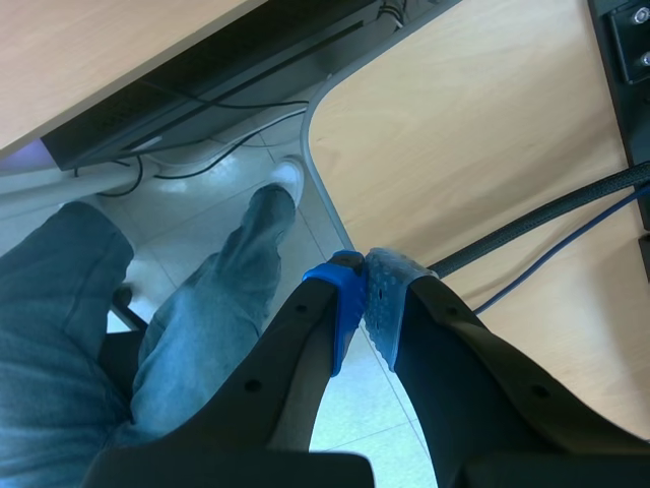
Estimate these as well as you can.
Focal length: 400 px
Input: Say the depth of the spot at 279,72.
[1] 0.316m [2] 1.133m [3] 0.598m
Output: [3] 0.598m
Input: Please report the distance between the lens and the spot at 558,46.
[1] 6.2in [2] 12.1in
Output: [2] 12.1in
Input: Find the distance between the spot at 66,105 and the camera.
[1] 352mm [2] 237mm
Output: [1] 352mm
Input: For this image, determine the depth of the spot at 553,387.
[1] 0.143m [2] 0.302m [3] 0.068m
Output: [3] 0.068m
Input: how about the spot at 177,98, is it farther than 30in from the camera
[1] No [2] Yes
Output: [1] No
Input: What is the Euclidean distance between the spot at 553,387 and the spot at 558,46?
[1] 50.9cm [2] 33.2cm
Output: [2] 33.2cm
